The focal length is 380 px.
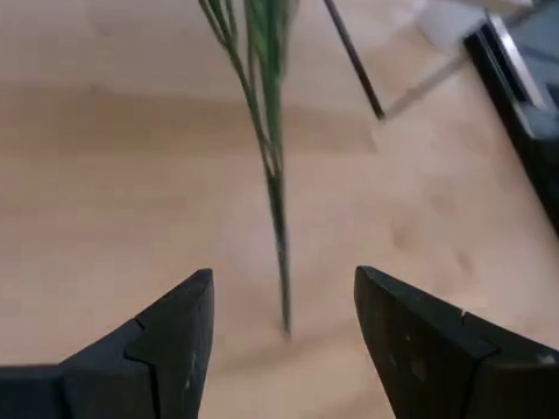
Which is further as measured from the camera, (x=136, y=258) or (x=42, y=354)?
(x=136, y=258)

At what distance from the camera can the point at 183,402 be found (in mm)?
72

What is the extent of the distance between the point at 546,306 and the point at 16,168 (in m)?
0.554

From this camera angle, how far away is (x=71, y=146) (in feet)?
0.743

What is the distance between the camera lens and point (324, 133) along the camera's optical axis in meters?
0.361

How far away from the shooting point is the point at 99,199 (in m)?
0.224

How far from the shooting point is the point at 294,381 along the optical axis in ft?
0.833

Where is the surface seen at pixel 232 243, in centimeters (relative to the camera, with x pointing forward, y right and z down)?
(26.5, -3.4, 2.4)

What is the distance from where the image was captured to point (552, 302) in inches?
18.85

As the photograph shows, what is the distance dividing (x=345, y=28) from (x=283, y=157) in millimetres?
218

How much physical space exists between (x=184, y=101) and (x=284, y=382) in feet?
0.707

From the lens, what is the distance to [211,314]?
97mm

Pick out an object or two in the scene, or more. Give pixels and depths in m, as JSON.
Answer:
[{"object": "thin green stem", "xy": [274, 204], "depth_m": 0.298}]

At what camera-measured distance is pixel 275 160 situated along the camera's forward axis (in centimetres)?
31.5

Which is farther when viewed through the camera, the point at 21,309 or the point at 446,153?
the point at 446,153

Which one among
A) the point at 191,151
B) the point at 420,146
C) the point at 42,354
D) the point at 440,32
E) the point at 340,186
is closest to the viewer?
the point at 42,354

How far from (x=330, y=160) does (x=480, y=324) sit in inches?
11.33

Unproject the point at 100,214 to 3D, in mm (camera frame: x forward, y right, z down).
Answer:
(221, -109, 3)
